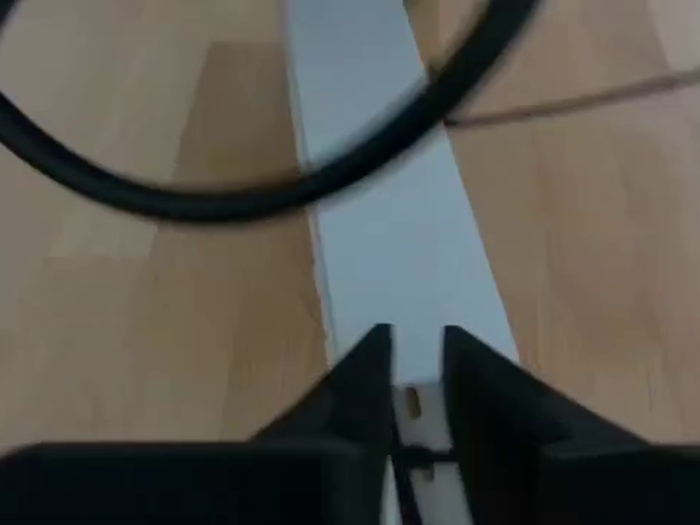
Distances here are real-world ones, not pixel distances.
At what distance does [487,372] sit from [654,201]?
0.631ft

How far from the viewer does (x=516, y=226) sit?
21.3 centimetres

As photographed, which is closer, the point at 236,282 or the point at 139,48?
the point at 236,282

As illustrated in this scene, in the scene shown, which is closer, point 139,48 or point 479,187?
point 479,187

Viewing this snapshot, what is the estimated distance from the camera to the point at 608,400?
17.8 centimetres

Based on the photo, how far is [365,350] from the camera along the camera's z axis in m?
0.089

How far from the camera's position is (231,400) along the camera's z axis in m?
0.179

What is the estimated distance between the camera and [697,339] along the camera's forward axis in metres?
0.188

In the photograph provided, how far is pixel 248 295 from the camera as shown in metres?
0.198

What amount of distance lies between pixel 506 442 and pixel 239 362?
0.454 ft

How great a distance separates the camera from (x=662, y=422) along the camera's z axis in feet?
0.570

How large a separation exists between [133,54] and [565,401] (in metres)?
0.282

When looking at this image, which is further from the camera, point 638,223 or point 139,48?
point 139,48

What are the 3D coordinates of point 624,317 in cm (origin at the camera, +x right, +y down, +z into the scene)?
(11.6, 2.3, 19.3)

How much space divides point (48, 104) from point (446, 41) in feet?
0.703

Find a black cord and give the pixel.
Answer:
(197,206)

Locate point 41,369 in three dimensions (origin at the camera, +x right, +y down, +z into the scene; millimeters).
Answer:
(-118, 41, 185)

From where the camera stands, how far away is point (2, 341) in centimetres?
19.0
